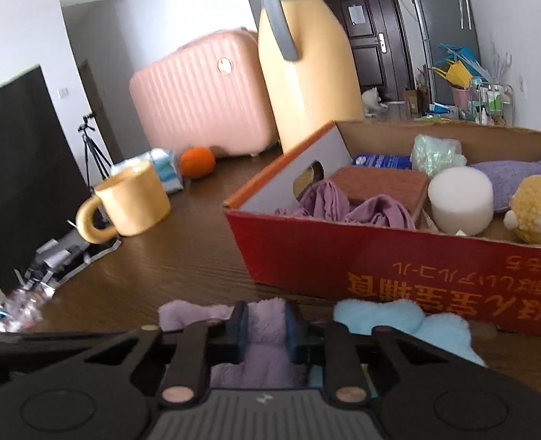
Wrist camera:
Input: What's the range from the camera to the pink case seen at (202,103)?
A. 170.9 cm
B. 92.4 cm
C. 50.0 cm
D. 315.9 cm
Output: C
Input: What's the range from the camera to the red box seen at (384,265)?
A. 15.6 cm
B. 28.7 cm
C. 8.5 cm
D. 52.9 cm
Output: A
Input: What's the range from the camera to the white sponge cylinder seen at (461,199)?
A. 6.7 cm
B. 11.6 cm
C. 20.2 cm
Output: C
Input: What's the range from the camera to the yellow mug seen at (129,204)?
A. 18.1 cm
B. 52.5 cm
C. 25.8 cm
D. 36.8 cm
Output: D
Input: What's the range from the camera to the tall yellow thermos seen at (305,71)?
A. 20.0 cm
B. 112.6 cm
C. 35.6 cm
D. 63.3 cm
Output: C
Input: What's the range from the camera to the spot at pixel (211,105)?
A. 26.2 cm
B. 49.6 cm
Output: B
